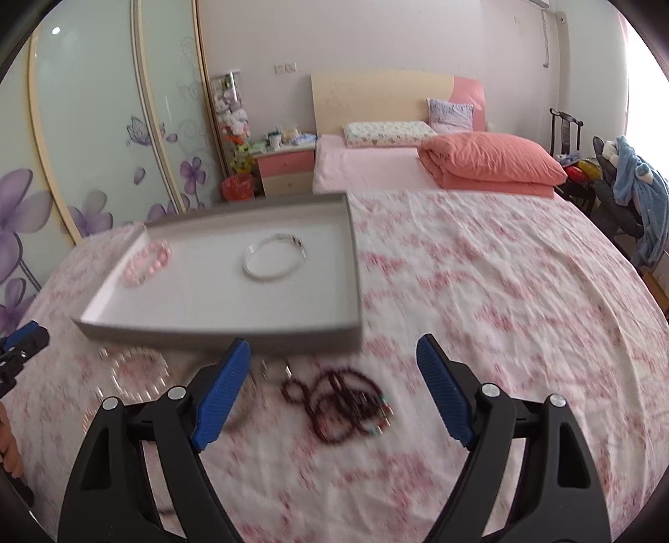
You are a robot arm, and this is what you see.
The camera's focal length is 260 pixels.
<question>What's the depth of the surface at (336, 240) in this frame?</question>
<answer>Close to 0.284 metres.</answer>
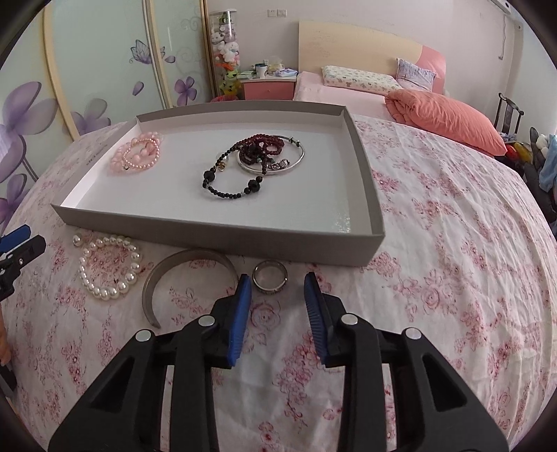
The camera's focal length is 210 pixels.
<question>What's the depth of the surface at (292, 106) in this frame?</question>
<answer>Close to 0.247 metres.</answer>
